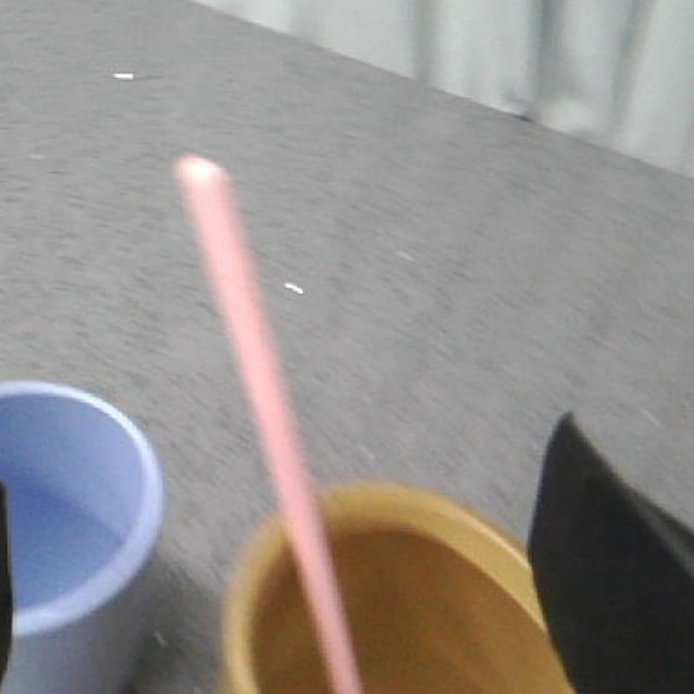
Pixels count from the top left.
Prompt: In this image, is the blue cup at (74, 462) less than 0.3 m from the tips of the fingers? Reply YES or NO.
Response: YES.

Prompt: What's the distance from the claw tips to the pale pink chopstick at (205, 181)? Tell me briefly.
Response: The pale pink chopstick at (205, 181) is located 0.096 m from the end effector's fingertips.

